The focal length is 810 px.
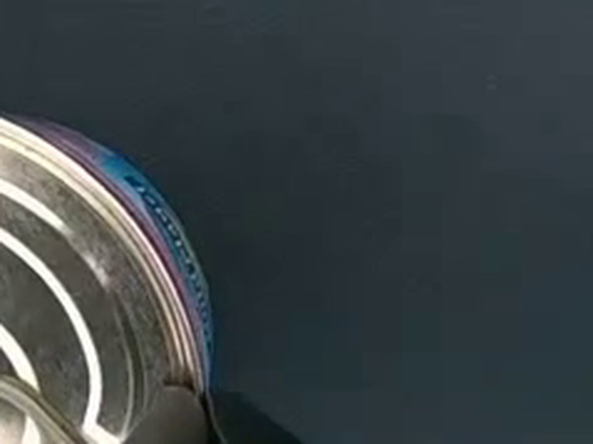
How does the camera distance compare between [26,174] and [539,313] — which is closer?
[26,174]

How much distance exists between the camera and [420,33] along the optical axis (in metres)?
0.127

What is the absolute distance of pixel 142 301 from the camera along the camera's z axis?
0.347ft

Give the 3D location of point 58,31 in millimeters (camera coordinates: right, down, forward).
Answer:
(-38, -30, 125)

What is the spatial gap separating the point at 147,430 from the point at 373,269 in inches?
2.17

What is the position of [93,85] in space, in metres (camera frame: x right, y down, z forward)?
(-0.033, -0.022, 0.127)

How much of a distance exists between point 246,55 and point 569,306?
63mm

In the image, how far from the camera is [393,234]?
0.431ft

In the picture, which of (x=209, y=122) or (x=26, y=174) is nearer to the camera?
(x=26, y=174)

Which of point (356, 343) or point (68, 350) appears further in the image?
point (356, 343)

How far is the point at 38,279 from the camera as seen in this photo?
104mm

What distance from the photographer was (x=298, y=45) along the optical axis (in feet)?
0.415

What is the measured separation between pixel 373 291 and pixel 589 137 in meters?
0.038

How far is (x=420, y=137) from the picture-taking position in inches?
5.08

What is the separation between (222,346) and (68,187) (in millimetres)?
44

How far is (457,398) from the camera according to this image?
136mm

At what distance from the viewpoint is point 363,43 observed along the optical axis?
4.99 inches

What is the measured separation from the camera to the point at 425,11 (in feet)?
0.414

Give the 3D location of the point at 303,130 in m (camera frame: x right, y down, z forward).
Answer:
(0.000, -0.014, 0.129)

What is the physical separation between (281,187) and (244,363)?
0.030m
